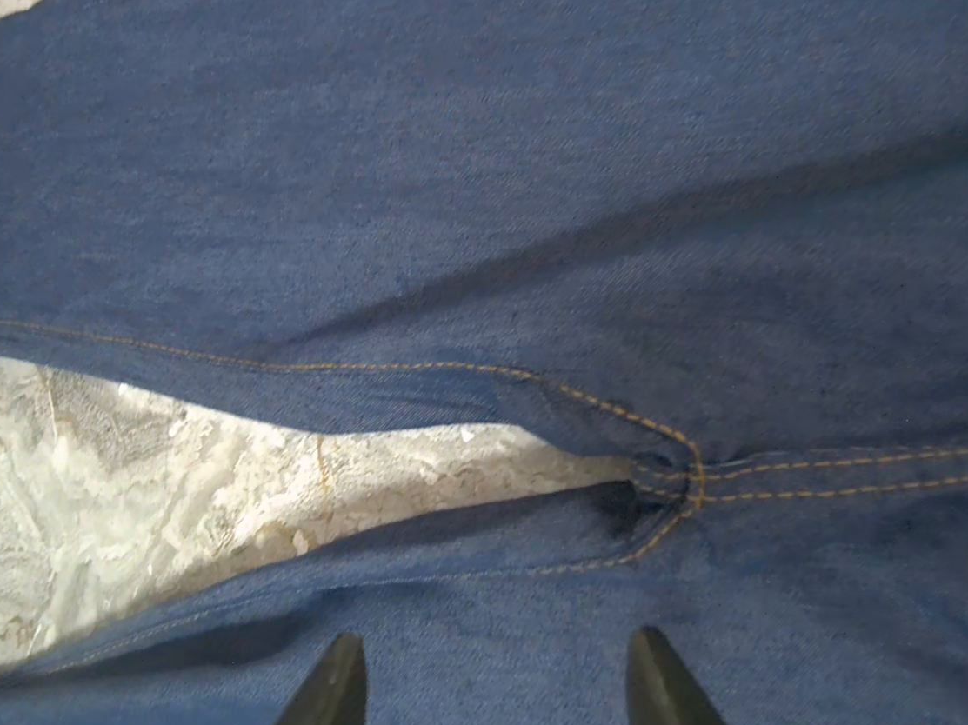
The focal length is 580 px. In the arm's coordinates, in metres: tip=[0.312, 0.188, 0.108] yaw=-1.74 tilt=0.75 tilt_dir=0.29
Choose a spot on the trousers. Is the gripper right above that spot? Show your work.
Trousers: pixel (812, 160)
Spot straight below the gripper: (580, 578)
Gap right in the picture ≈ 0.068 m
Gap up in the picture ≈ 0.109 m
Picture right, in the arm's axes = (cos(yaw), sin(yaw)) = (cos(-1.74), sin(-1.74)) = (-0.168, -0.986)
Picture up, in the arm's axes = (-sin(yaw), cos(yaw)) = (0.986, -0.168)
Move = gap right × picture right + gap up × picture up = 0.068 × (-0.168, -0.986) + 0.109 × (0.986, -0.168) = (0.096, -0.085) m
Target = tip + move = (0.312, 0.188) + (0.096, -0.085) = (0.408, 0.103) m
Distance to move = √(0.096² + (-0.085)²) = 0.128 m
Lined up (within 0.02 m)? 0.128 ≥ 0.02, so no
